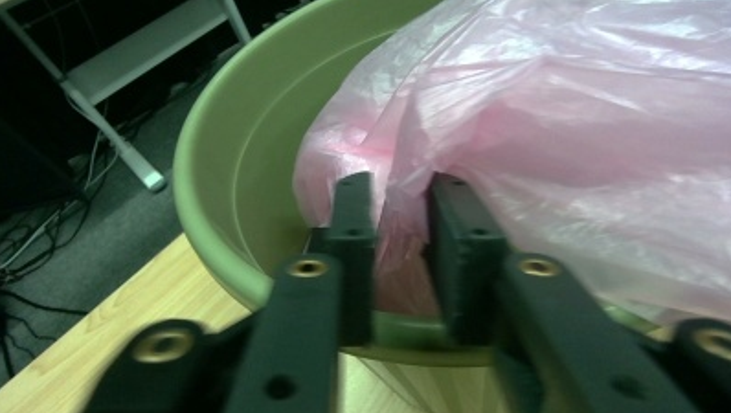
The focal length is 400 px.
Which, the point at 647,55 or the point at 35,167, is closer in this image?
the point at 647,55

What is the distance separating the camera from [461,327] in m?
0.077

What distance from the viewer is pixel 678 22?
12.2 centimetres

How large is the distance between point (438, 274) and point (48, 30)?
195.9 centimetres

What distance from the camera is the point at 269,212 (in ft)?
0.670

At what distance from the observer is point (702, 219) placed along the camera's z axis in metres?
0.096

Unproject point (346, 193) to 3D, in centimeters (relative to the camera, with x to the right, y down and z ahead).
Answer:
(-0.5, -0.3, 9.3)

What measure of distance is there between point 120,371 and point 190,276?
13.67 inches

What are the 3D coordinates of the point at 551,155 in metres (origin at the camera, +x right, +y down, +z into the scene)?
(0.048, -0.013, 0.102)

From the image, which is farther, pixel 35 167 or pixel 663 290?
pixel 35 167

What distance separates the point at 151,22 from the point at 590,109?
6.615 ft

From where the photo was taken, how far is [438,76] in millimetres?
116

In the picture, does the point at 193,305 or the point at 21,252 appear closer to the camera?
the point at 193,305

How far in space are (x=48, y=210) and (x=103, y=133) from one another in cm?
37.5

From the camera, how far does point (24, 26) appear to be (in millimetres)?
1369

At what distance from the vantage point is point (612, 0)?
134 mm

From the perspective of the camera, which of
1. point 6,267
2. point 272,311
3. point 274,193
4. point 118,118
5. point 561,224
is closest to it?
point 272,311

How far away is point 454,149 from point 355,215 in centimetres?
3.3

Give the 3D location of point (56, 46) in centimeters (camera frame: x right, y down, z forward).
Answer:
(-119.0, -61.5, 151.8)

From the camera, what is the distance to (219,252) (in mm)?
118

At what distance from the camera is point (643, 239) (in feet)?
0.322

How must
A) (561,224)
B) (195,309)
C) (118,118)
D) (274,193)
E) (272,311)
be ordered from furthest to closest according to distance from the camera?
(118,118) > (195,309) > (274,193) > (561,224) > (272,311)

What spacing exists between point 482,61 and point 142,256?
147.7 centimetres
